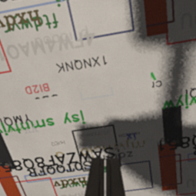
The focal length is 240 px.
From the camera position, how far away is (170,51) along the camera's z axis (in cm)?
15.9

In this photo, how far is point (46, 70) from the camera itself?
168mm

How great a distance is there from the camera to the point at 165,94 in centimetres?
17.4

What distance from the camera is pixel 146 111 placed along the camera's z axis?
0.18 m

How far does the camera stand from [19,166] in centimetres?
20.7

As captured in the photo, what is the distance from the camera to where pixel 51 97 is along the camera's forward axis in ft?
0.58

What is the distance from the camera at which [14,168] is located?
208 mm
